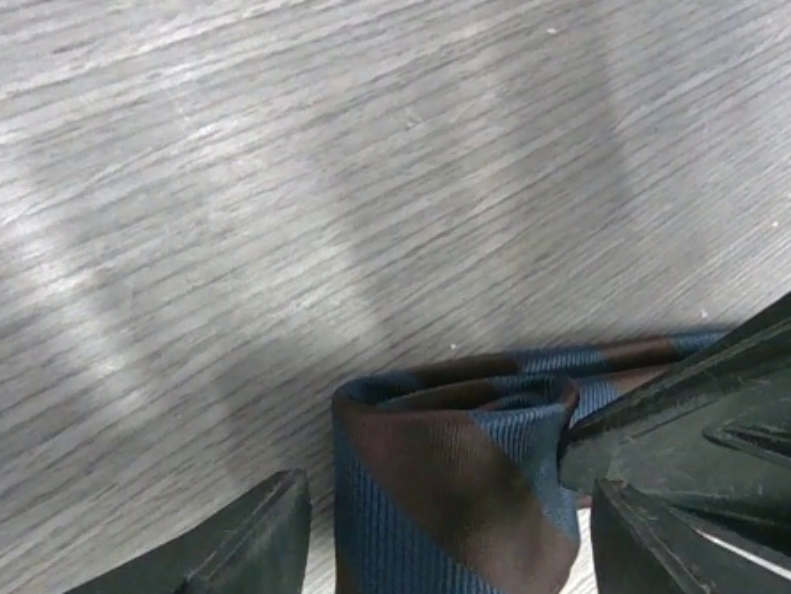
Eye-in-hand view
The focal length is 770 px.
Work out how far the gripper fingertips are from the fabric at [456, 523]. I'd put it at 0.9 cm.
